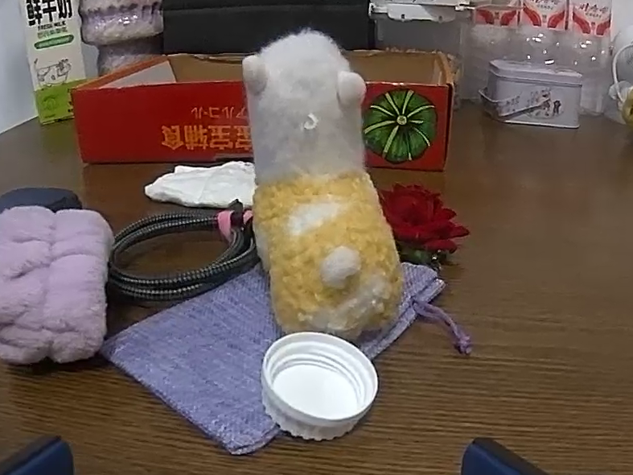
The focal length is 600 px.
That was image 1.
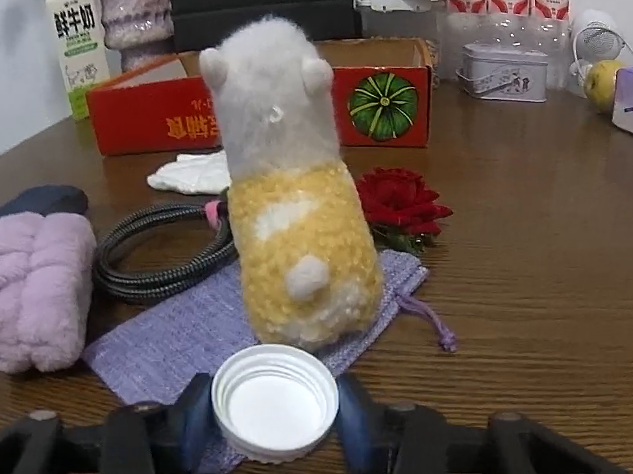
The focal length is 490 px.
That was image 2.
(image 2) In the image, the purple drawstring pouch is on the left.
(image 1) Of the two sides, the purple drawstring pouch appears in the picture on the left.
